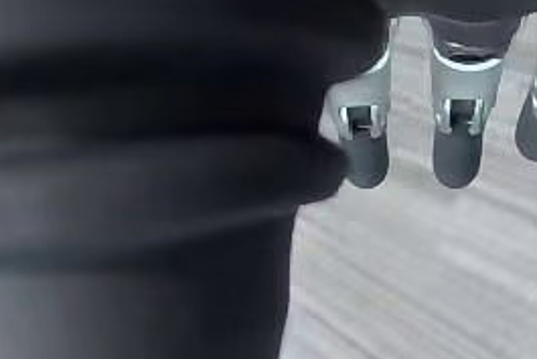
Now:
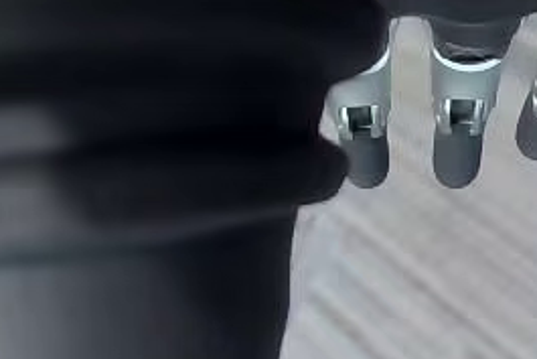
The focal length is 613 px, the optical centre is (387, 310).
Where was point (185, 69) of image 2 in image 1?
on the gripper
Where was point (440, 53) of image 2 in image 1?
on the gripper
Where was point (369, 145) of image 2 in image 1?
on the gripper
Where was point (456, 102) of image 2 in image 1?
on the gripper
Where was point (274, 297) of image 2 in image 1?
on the gripper
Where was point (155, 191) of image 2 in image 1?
on the gripper
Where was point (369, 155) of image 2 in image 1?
on the gripper
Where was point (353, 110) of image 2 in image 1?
on the gripper
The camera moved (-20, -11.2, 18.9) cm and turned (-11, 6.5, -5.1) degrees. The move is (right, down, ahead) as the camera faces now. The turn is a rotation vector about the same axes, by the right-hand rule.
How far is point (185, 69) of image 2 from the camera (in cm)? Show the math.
Same point in image 1: it moves with the camera, so can't triangulate
Depth by eye ≈ 4.9 cm
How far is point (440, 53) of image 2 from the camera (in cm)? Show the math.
Same point in image 1: it moves with the camera, so can't triangulate
Depth by eye ≈ 13.8 cm
